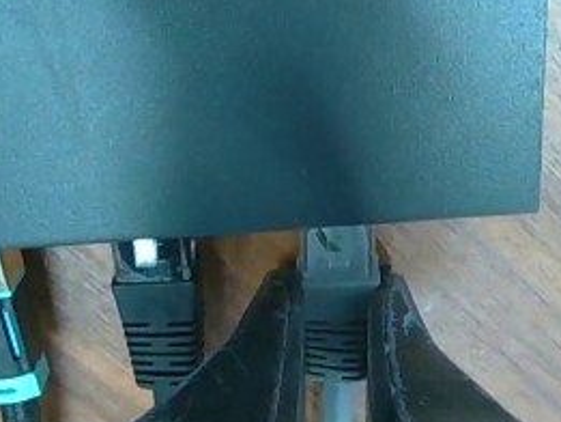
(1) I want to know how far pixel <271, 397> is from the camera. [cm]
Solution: Roughly 9.1cm from the viewpoint.
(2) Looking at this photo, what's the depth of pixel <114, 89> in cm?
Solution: Roughly 11.5cm from the viewpoint.
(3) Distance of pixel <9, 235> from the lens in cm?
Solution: 12.3cm or so.
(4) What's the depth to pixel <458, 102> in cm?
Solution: I'd estimate 11.4cm.
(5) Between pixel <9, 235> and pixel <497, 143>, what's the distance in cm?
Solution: Somewhere around 7.0cm.
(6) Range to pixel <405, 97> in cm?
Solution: Looks like 11.4cm.
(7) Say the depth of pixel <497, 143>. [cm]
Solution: 11.6cm or so.
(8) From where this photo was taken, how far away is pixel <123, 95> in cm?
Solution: Maybe 11.6cm.
